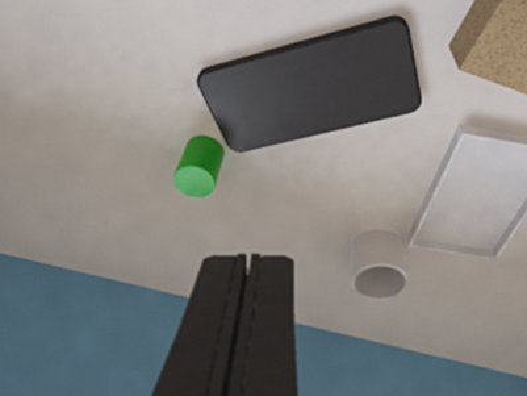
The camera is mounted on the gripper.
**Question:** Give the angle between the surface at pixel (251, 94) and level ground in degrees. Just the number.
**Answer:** 0

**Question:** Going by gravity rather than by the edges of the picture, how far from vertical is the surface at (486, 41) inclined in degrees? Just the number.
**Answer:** 89

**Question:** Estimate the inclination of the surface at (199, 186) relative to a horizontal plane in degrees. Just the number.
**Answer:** 0

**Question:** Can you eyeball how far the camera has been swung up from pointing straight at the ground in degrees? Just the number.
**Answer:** 42

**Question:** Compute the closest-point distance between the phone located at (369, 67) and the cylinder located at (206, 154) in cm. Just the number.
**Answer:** 0.7

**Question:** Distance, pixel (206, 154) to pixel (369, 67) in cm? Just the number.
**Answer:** 13.1

